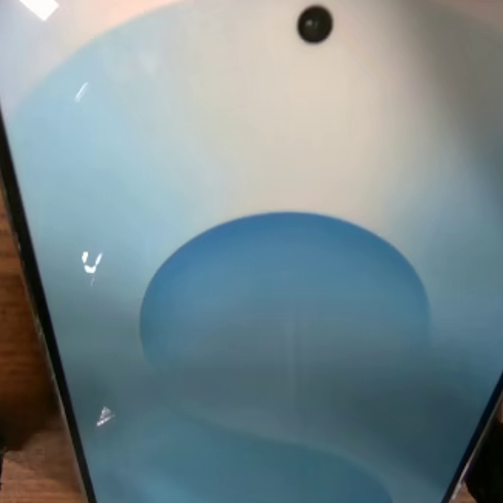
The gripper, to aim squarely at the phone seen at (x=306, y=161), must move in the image up.
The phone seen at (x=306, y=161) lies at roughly 0.06 meters from the camera.
